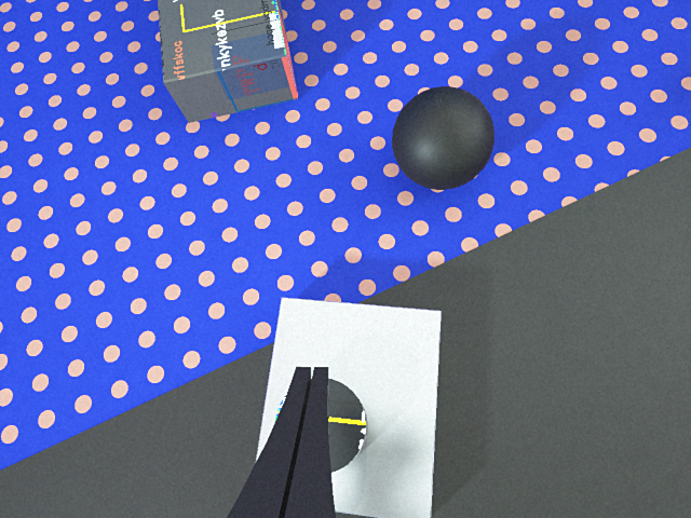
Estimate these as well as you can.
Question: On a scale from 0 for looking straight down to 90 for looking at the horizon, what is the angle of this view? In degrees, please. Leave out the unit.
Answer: 21

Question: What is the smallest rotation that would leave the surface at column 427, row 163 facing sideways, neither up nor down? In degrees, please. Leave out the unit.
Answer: 27

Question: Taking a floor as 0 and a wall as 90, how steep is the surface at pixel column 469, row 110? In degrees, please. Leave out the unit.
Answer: 24

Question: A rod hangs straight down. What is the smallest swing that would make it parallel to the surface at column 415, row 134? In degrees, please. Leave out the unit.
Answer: 47

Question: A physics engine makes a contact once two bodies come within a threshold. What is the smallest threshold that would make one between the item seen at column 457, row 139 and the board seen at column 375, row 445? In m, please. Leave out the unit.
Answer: 0.052

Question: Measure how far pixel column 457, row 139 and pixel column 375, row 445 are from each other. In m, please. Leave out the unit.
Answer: 0.118

